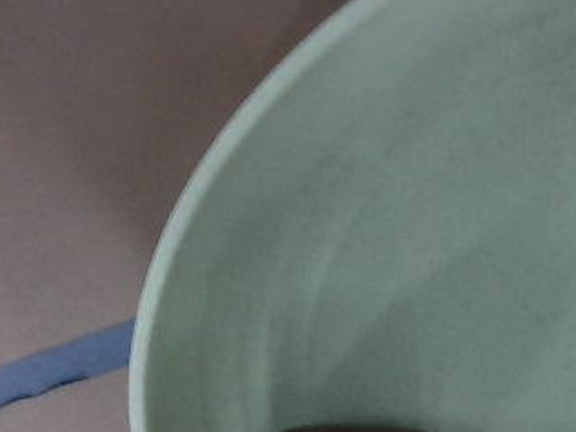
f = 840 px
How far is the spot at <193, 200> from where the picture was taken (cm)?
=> 13.2 centimetres
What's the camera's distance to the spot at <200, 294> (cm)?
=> 15.1 centimetres
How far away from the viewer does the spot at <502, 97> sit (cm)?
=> 14.5 centimetres
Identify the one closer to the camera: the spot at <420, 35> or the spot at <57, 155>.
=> The spot at <420, 35>
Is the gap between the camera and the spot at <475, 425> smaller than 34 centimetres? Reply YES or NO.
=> YES
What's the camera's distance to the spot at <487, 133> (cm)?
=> 14.8 centimetres
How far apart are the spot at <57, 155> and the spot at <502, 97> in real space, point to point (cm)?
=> 8.2 centimetres
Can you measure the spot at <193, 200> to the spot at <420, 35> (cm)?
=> 4.3 centimetres
